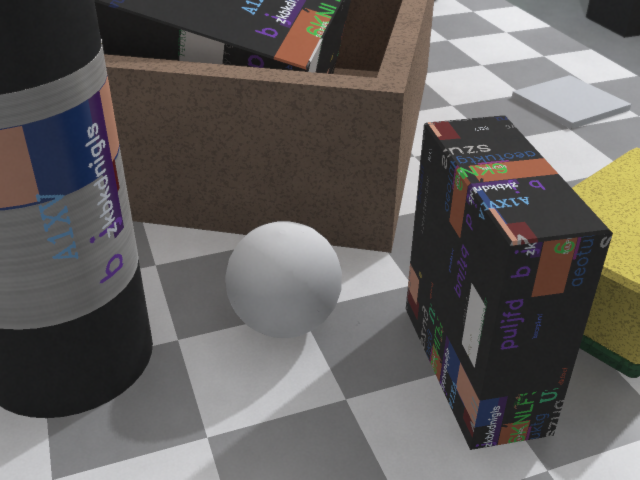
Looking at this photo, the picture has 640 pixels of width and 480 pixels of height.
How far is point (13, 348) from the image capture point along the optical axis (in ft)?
0.75

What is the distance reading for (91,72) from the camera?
0.653 ft

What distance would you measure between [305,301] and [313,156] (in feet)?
0.24

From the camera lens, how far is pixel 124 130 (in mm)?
312

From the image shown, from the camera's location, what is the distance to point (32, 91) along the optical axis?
185 millimetres

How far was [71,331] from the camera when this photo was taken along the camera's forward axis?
0.748 ft

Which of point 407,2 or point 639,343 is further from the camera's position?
point 407,2

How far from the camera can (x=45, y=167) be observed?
19.6cm

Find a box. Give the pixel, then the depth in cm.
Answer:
(500,277), 19.6 cm

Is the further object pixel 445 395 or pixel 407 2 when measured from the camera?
pixel 407 2

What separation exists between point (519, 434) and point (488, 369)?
3.6cm

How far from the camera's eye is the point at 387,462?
23.2 centimetres

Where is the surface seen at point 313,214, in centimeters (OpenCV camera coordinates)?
(-0.3, -1.1, 31.8)

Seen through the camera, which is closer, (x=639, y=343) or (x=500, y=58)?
(x=639, y=343)

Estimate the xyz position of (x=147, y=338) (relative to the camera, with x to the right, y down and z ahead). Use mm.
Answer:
(-62, 35, 264)

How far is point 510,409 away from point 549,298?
0.04 metres

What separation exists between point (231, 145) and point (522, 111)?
20.6 centimetres

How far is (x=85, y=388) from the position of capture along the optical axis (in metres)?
0.24
